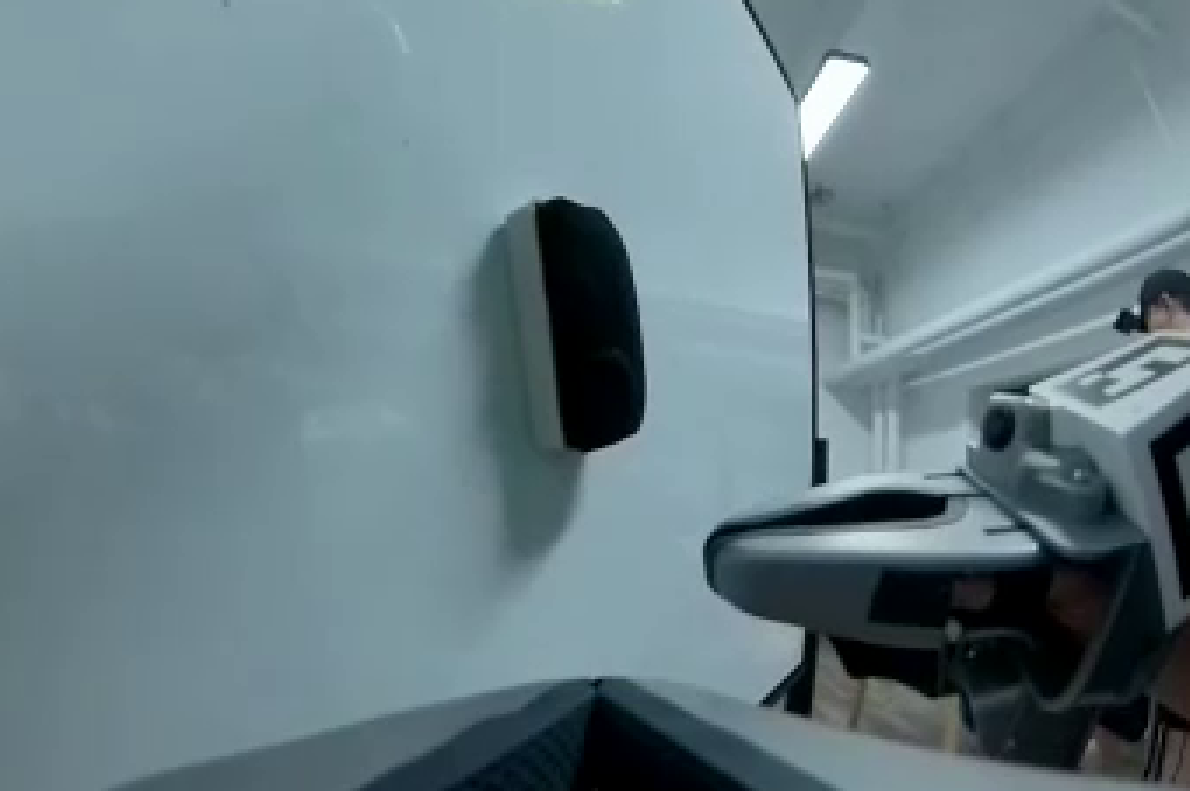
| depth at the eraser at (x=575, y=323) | 20.3 centimeters |
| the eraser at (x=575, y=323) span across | 5.0 centimeters |
